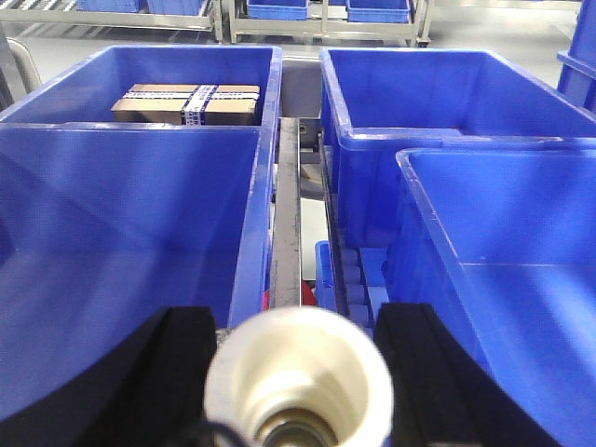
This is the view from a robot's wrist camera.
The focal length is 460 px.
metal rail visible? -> yes
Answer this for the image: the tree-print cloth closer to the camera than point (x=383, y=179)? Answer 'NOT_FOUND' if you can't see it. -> NOT_FOUND
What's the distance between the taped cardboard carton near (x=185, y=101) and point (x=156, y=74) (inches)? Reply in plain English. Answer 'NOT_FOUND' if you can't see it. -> The taped cardboard carton near (x=185, y=101) and point (x=156, y=74) are 5.1 inches apart.
